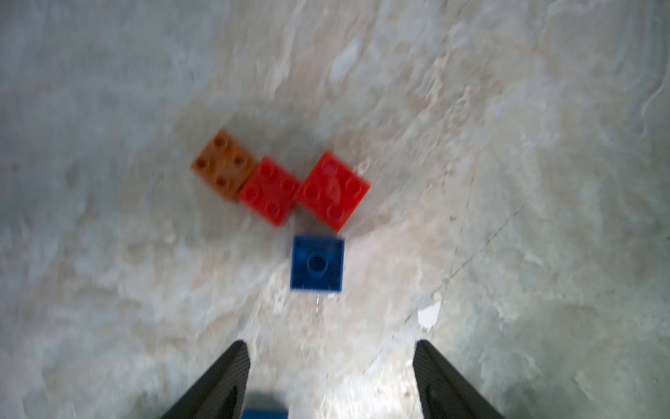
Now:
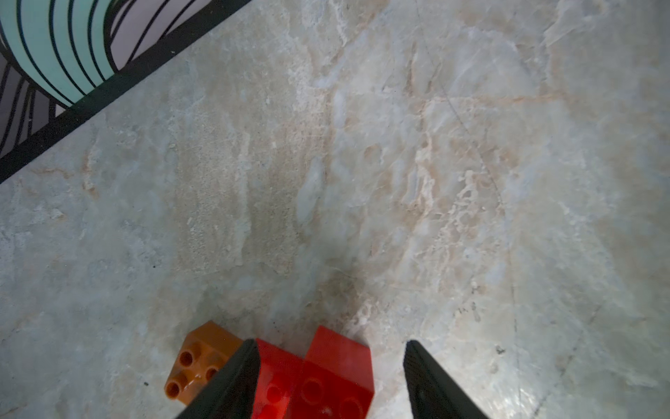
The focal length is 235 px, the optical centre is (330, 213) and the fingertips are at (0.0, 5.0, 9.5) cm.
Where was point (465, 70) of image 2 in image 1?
[488, 10]
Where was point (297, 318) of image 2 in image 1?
[308, 157]
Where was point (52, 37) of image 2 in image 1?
out of view
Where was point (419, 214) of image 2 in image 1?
[424, 106]
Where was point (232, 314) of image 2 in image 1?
[254, 138]
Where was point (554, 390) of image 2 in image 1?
[479, 253]
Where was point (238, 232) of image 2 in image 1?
[277, 73]
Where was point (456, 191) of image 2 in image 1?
[455, 98]
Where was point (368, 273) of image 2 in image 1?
[374, 138]
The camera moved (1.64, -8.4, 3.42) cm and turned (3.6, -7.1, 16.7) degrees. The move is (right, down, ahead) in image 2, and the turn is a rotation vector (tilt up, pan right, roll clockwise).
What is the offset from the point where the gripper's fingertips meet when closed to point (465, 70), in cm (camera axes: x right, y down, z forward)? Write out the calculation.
Same point in image 1: (488, 10)
Lens distortion: small
Without the rotation = (488, 10) rotated by (-3.6, 7.1, -16.7) degrees = (456, -20)
Shift in y = -20 - 70 = -90 px
Pixels from centre = -20 - 213 = -233 px
Depth = (focal length * move down - pixels from centre * move ahead) / shift = (235 * (-8.4) - (-233) * 3.42) / (-90) = (-1974 - (-796.86)) / (-90) = -1177.14 / (-90) = 13.1 cm
Right of the camera ~ 7.6 cm
Down from the camera ~ -7.5 cm
Offset = (right, down, depth) - fingertips = (7.6, -7.5, 13.1) - (0.0, 5.0, 9.5) = (7.6, -12.5, 3.6) cm
Would the fingertips close on that exact spot? no
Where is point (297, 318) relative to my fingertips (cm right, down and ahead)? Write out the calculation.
Same point in image 1: (308, 157)
Lens distortion: small
Without the rotation = (308, 157) rotated by (-3.6, 7.1, -16.7) degrees = (324, 177)
Shift in y = 177 - 318 = -141 px
Pixels from centre = 177 - 213 = -36 px
Depth = (focal length * move down - pixels from centre * move ahead) / shift = (235 * (-8.4) - (-36) * 3.42) / (-141) = (-1974 - (-123.12)) / (-141) = -1850.88 / (-141) = 13.1 cm
Right of the camera ~ -1.9 cm
Down from the camera ~ 5.5 cm
Offset = (right, down, depth) - fingertips = (-1.9, 5.5, 13.1) - (0.0, 5.0, 9.5) = (-1.9, 0.5, 3.6) cm
Would the fingertips close on that exact spot? no
